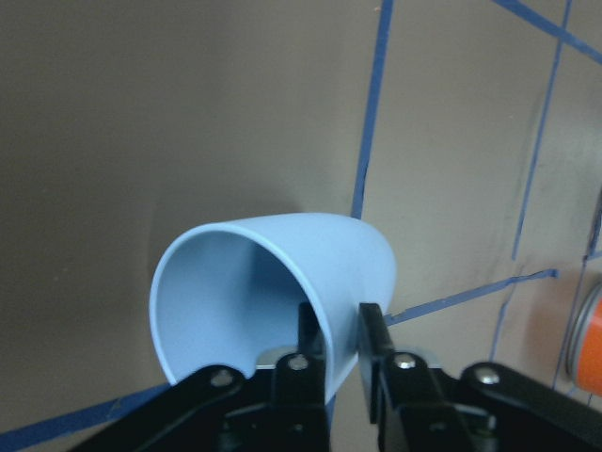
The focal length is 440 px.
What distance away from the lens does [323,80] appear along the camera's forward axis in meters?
0.233

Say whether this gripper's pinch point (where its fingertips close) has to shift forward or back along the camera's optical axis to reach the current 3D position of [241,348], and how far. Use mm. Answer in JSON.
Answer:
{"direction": "forward", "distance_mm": 49}

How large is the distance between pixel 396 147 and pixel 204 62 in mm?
142

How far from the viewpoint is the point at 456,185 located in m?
0.343

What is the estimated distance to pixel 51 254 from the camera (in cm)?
16.8

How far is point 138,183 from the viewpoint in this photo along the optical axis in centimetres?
18.3

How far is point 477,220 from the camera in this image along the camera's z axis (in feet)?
1.241

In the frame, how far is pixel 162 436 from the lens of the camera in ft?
0.288

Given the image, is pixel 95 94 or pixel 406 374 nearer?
pixel 406 374

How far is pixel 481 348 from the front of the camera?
44.4 cm

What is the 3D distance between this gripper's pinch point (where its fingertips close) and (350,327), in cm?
0.4

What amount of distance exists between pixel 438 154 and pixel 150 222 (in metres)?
0.213

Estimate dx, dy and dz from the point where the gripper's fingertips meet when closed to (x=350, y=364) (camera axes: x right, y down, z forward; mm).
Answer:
(4, 12, 0)

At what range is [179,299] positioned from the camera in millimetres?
183

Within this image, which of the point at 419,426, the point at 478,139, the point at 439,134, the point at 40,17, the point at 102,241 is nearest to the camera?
the point at 419,426

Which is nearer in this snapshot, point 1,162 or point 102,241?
point 1,162

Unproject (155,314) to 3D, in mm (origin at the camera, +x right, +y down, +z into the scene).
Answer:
(-61, 35, 174)

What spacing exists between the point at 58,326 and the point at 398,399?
143mm

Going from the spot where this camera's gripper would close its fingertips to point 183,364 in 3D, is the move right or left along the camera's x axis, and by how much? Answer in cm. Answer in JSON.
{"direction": "left", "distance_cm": 6.3}

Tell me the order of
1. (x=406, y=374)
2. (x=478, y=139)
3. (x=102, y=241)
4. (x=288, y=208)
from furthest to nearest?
(x=478, y=139) → (x=288, y=208) → (x=102, y=241) → (x=406, y=374)

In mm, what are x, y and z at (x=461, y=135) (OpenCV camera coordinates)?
(115, -67, 331)

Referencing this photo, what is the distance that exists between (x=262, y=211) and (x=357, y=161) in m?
0.072

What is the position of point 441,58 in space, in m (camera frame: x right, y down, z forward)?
(0.089, -0.111, 0.295)

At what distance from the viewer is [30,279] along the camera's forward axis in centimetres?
16.5

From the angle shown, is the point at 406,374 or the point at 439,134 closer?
the point at 406,374

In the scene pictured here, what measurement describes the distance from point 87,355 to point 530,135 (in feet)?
1.299

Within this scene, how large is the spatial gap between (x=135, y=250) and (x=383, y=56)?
6.91 inches
